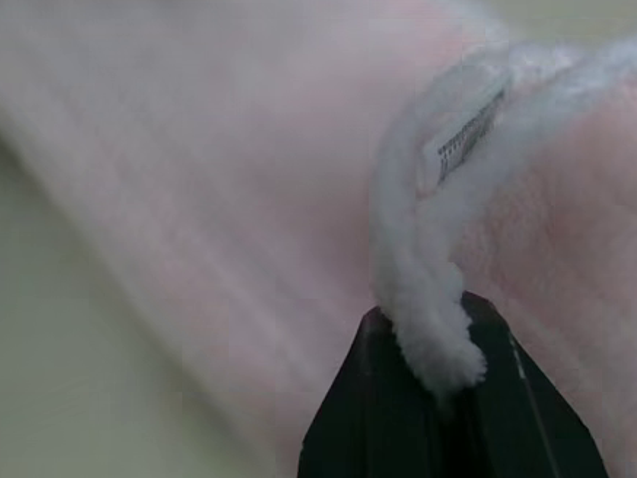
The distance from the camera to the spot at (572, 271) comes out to 9.4 centimeters.
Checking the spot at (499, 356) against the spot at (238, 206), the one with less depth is the spot at (499, 356).
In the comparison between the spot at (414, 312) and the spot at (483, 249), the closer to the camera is the spot at (414, 312).
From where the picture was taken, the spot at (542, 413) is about 6.2 centimeters away.
